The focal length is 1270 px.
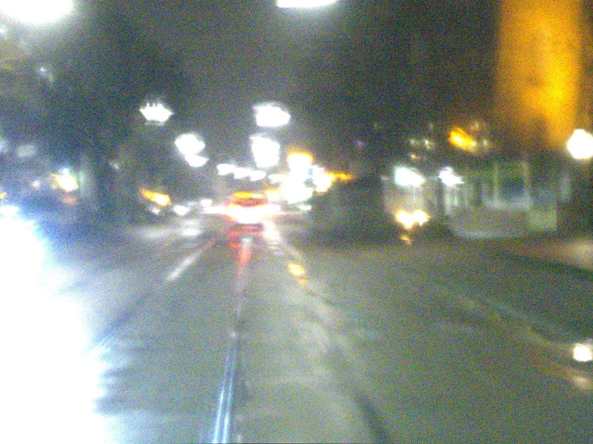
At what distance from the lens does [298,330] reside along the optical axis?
49.2 feet

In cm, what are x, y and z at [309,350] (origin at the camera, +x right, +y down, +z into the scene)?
(13, 127, 1260)

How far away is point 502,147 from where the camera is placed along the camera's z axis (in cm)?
4643

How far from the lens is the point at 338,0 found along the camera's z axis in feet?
126

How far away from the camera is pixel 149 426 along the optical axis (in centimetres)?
862

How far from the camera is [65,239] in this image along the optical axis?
4632 centimetres

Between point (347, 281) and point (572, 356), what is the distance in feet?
36.0

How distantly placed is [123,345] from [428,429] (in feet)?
19.1

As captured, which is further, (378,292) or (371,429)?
(378,292)

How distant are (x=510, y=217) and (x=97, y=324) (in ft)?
111

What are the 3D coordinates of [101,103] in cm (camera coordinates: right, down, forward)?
(-1070, -649, 6962)

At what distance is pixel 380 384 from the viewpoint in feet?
34.6

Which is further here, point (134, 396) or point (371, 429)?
point (134, 396)

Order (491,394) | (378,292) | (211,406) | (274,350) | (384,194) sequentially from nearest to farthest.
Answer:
(211,406)
(491,394)
(274,350)
(378,292)
(384,194)

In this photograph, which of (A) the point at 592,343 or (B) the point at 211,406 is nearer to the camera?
(B) the point at 211,406

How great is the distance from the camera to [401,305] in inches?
738

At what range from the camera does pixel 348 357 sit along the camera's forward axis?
12126mm

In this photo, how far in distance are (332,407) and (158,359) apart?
3191mm

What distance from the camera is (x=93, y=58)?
227ft

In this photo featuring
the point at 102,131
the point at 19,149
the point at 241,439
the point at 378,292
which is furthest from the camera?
the point at 102,131

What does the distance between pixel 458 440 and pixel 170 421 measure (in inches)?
77.7

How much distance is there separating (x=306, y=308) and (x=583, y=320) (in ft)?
13.0

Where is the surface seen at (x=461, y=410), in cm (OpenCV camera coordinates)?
(120, 136, 927)
